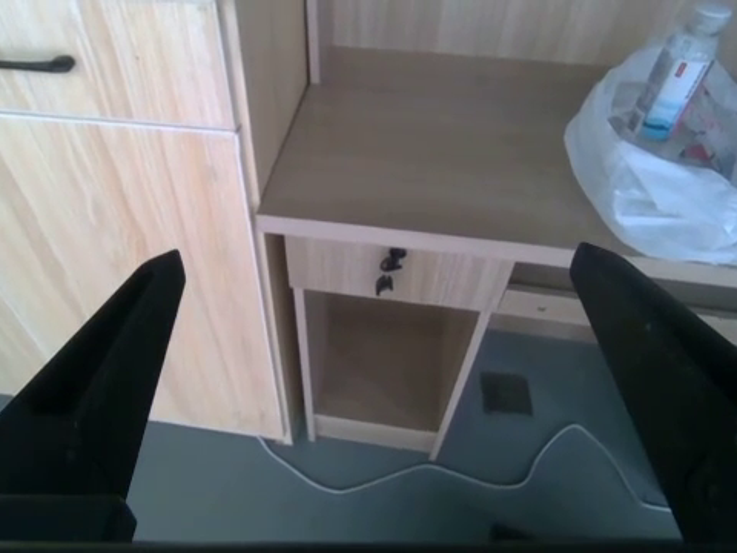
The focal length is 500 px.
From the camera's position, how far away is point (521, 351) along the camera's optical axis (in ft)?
3.849

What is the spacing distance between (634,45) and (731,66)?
5.87 inches

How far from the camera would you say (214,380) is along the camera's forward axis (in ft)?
2.664

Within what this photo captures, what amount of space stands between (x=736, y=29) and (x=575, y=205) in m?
0.422

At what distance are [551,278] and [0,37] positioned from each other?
2.045 feet

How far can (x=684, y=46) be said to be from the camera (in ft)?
1.823

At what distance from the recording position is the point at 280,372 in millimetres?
793

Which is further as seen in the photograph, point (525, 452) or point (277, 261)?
point (525, 452)

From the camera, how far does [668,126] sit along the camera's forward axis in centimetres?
60.4

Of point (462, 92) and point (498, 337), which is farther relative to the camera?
point (498, 337)

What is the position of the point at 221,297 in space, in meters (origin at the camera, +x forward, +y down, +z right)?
(0.656, 0.029, -0.197)

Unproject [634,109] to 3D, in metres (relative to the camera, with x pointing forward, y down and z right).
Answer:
(0.604, -0.190, 0.302)

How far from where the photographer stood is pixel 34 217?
0.577m

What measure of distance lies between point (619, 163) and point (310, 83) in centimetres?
43.1

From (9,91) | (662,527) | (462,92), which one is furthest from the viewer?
(662,527)

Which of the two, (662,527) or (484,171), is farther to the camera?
(662,527)

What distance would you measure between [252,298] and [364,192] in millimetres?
205

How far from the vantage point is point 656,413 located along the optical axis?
3.90 inches

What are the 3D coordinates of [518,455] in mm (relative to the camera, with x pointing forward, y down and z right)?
(1023, 358, 295)

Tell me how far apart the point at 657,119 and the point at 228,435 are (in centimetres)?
88.8

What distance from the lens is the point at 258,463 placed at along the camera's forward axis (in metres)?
0.970

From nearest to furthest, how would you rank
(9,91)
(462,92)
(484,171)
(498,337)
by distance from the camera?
(9,91)
(484,171)
(462,92)
(498,337)

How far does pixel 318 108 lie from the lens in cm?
69.4
